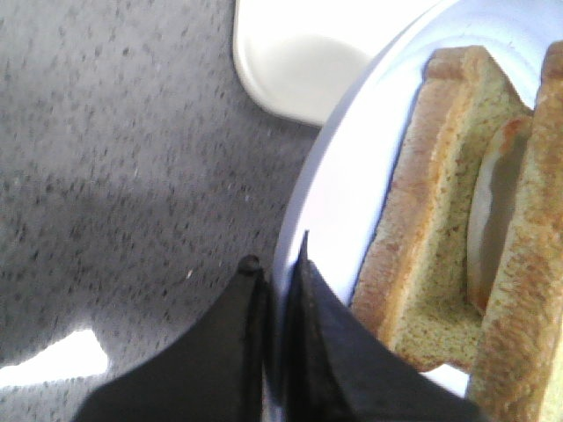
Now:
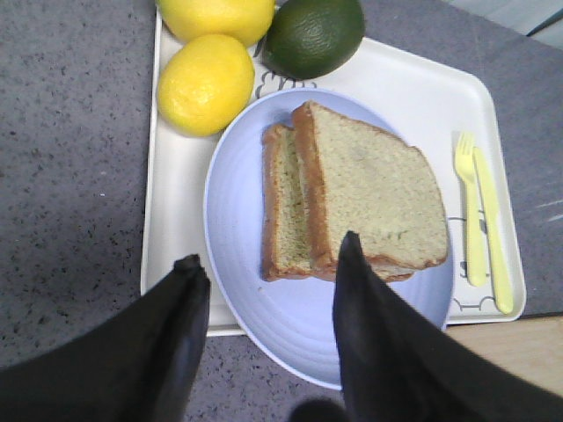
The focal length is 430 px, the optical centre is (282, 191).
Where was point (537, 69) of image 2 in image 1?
out of view
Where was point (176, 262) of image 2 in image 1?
on the gripper
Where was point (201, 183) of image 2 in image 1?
out of view
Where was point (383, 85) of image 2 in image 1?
out of view
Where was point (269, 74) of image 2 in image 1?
out of view
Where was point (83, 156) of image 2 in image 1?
out of view
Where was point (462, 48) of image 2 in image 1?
out of view
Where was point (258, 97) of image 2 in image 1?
out of view
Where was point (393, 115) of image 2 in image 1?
out of view
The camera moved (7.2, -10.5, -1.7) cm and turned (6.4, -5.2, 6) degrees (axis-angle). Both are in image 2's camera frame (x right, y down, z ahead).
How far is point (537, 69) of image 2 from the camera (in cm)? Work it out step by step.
Same point in image 1: out of view, so can't triangulate
Depth ≈ 59.4 cm
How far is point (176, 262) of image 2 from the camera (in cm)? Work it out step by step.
Same point in image 1: it moves with the camera, so can't triangulate
Depth ≈ 11.0 cm
